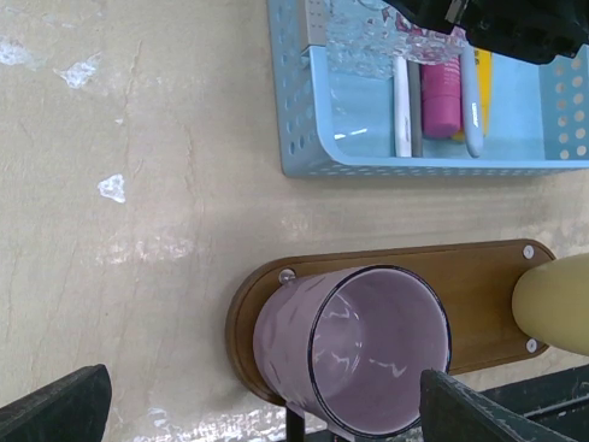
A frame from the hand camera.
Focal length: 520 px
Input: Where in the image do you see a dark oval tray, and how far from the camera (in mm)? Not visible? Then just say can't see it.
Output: 482,301, 412mm
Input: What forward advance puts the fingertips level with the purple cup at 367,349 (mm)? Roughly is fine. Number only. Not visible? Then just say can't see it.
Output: 119
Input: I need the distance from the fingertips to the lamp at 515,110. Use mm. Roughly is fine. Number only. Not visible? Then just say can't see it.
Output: can't see it
